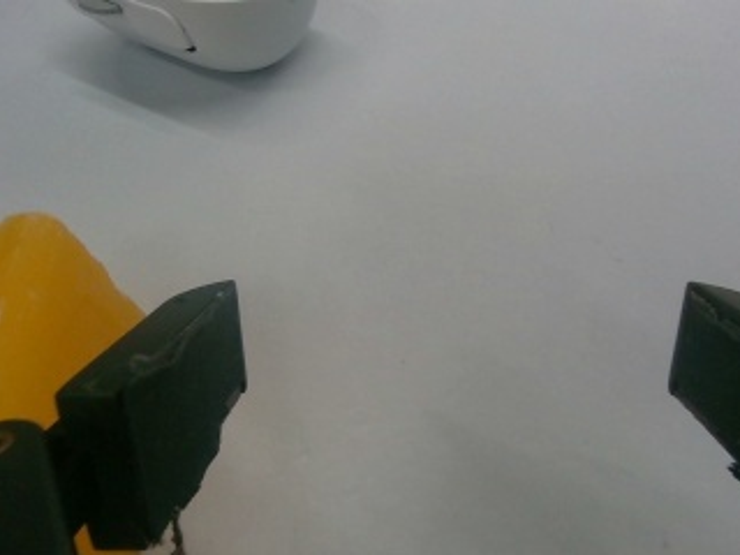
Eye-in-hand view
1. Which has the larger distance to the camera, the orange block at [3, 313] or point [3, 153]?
point [3, 153]
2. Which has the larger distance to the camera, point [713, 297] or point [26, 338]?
point [26, 338]
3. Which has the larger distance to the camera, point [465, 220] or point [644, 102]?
point [644, 102]
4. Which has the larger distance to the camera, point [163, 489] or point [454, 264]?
point [454, 264]
